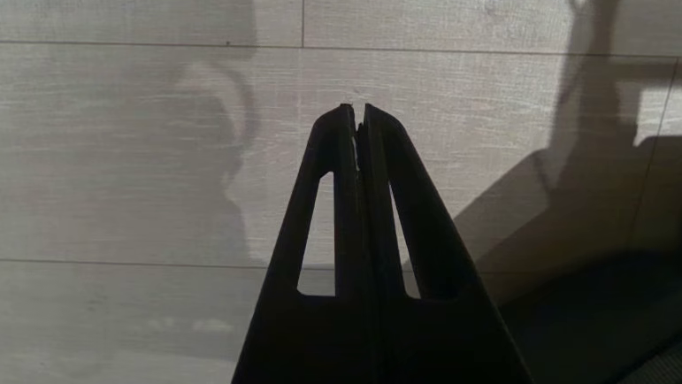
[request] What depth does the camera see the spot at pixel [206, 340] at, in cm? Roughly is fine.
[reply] Close to 54 cm.
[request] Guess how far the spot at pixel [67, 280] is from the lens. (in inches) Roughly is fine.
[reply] 20 in or so.
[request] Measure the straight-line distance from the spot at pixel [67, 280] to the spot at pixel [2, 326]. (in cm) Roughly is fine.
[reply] I get 9 cm.
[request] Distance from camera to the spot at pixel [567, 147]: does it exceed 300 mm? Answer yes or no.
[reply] yes
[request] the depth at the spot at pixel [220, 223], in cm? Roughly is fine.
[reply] 49 cm.
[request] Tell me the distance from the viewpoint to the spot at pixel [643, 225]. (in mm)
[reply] Depth: 500 mm.
